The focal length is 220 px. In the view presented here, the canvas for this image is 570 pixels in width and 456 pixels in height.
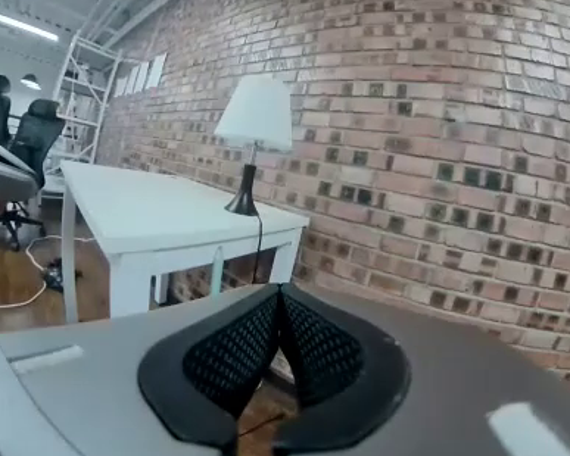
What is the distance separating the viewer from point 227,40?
0.899m

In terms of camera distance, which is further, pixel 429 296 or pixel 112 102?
pixel 112 102

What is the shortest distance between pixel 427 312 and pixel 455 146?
49.4cm

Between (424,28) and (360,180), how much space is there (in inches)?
22.96

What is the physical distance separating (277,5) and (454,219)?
1.190 m

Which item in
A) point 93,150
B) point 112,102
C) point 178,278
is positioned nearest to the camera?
point 178,278

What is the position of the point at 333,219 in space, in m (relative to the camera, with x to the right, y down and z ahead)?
(0.160, -0.024, 0.729)

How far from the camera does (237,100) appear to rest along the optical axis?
0.484 metres

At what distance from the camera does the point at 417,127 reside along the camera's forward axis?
1.841 feet

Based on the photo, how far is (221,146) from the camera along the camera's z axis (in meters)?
0.957

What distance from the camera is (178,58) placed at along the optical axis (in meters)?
1.129

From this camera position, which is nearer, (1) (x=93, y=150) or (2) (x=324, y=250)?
(2) (x=324, y=250)

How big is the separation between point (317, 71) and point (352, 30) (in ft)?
0.711

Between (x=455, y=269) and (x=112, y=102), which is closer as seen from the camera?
(x=455, y=269)

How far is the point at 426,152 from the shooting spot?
56.1 centimetres

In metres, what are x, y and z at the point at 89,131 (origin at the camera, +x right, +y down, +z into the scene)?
(-2.524, -1.089, 2.076)

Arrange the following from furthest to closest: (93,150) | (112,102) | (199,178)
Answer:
(93,150), (112,102), (199,178)

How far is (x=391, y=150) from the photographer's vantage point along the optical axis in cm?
61.2

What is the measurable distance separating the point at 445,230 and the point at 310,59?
2.526 ft

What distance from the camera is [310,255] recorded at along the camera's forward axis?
782mm

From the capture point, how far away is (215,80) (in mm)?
955

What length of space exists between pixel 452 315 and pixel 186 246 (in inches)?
28.62

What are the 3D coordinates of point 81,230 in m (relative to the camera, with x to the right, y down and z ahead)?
(-1.860, 0.121, 1.646)
